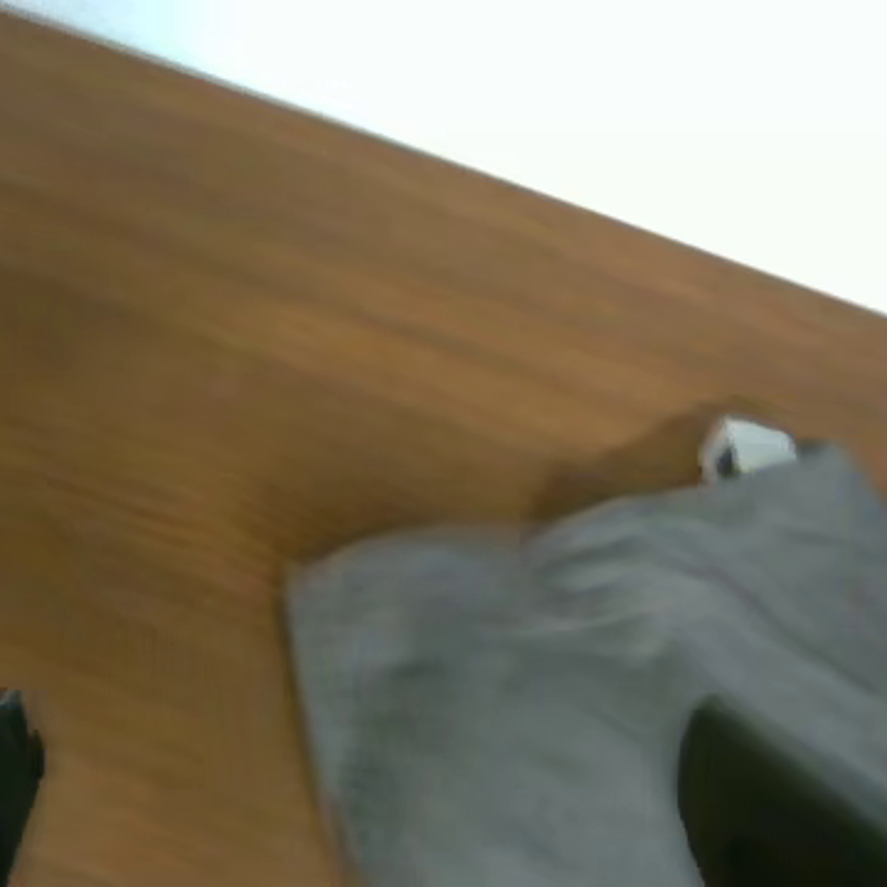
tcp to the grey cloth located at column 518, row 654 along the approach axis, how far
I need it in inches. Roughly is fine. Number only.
8
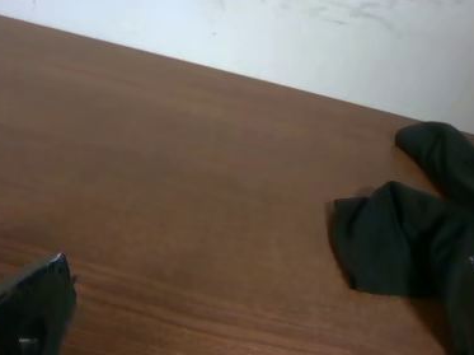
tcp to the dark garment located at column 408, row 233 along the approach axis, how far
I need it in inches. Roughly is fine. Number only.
9
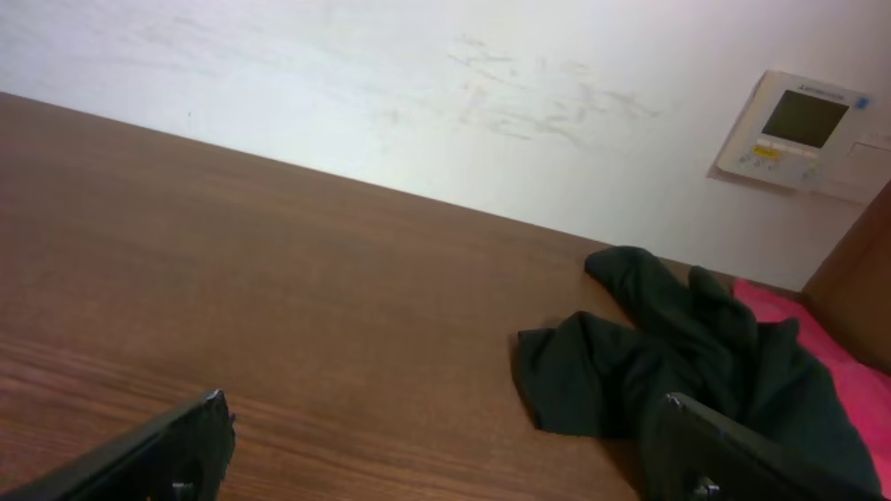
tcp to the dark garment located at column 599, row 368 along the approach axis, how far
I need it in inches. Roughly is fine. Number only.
9
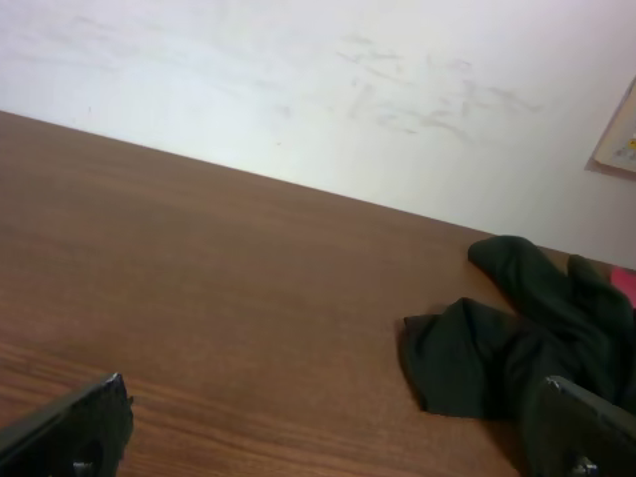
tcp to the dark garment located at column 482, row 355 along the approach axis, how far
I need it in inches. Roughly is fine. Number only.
9
